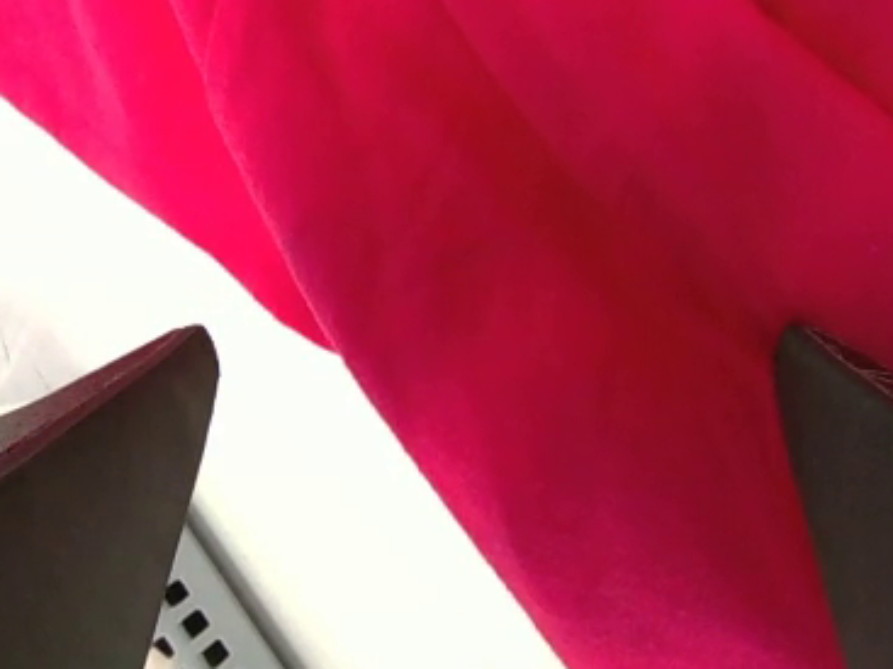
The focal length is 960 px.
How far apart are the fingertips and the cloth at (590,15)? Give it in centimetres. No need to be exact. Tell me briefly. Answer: The cloth is located 5cm from the end effector's fingertips.
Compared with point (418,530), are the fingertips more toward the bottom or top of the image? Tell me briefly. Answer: The fingertips are nearer the top of the image than point (418,530).
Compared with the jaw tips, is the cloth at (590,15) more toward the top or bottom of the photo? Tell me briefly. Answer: The cloth at (590,15) is nearer the top of the photo than the jaw tips.
